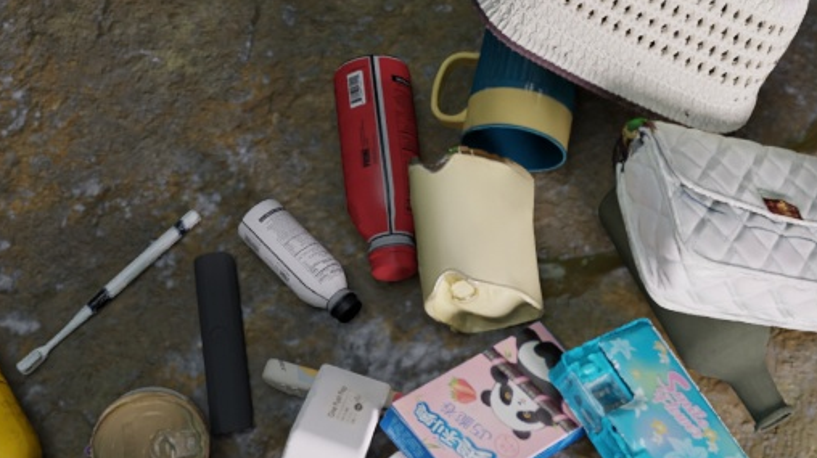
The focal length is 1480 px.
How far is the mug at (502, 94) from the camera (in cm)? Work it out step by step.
Edge pixels: (434, 75), (567, 159)
Real span across the line of sight ≈ 12.4 cm
Apparent span = √((567 - 434)² + (159 - 75)²) = 157 px
Depth = focal length · real span / apparent span = 1480 · 12.4 / 157 = 116.9 cm
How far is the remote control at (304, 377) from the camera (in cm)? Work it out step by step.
Edge pixels: (264, 364), (399, 397)
Real span across the line of sight ≈ 10.4 cm
Apparent span = √((399 - 264)² + (397 - 364)²) = 139 px
Depth = focal length · real span / apparent span = 1480 · 10.4 / 139 = 110.7 cm
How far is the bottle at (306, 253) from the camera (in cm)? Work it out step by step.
Edge pixels: (248, 209), (356, 316)
Real span across the line of sight ≈ 11.8 cm
Apparent span = √((356 - 248)² + (316 - 209)²) = 152 px
Depth = focal length · real span / apparent span = 1480 · 11.8 / 152 = 114.9 cm
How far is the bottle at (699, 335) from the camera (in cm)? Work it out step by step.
Edge pixels: (611, 189), (789, 415)
Real span across the line of sight ≈ 21.2 cm
Apparent span = √((789 - 611)² + (415 - 189)²) = 288 px
Depth = focal length · real span / apparent span = 1480 · 21.2 / 288 = 108.9 cm
